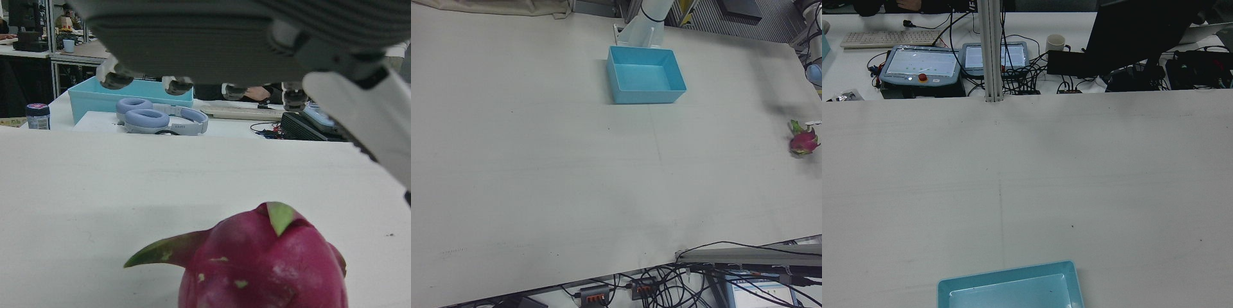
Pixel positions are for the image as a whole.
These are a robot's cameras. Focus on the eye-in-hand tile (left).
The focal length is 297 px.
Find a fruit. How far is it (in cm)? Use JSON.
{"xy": [257, 263], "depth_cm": 14.7}
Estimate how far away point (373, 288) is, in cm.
27.4
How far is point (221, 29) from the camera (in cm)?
7.8
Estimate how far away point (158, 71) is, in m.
0.096
